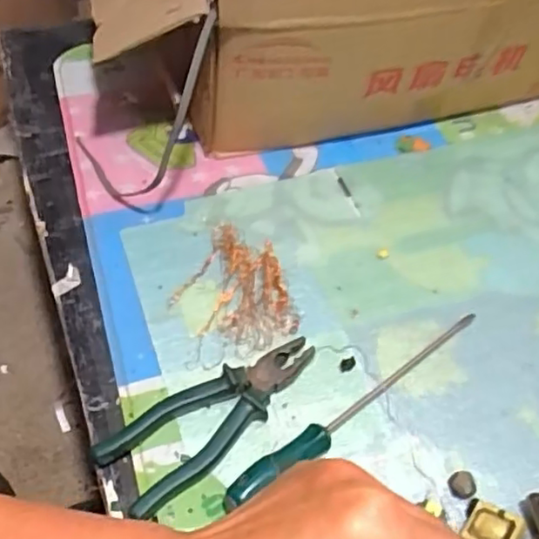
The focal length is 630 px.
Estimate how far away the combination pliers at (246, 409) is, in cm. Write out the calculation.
Edges: (303, 337), (130, 517)
Physical size parallel to the image plane ≈ 20.4 cm
Size in the image = sqrt((303 - 130)^2 + (517 - 337)^2) = 250 px
Depth = focal length * physical size / size in the image = 630 * 20.4 / 250 = 51.4 cm
